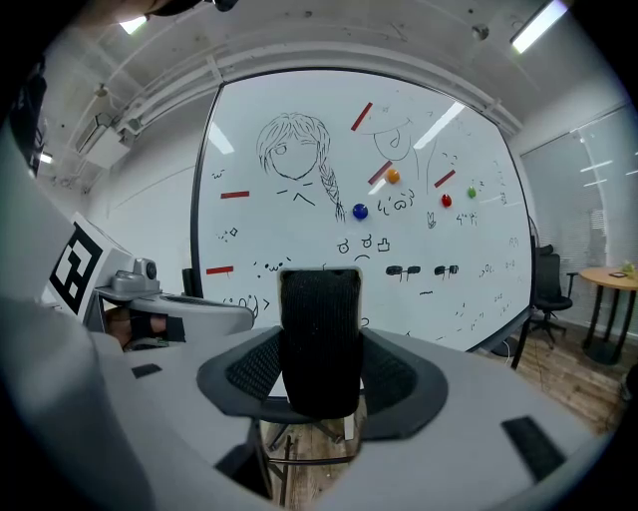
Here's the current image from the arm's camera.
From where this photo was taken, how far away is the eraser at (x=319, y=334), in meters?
0.094 m
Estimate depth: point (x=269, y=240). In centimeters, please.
26.8 cm
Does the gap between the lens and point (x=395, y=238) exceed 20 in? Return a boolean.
false
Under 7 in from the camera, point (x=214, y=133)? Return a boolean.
false
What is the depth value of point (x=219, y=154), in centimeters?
26.4 cm
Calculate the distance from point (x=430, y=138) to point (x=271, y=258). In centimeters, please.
49.9 cm
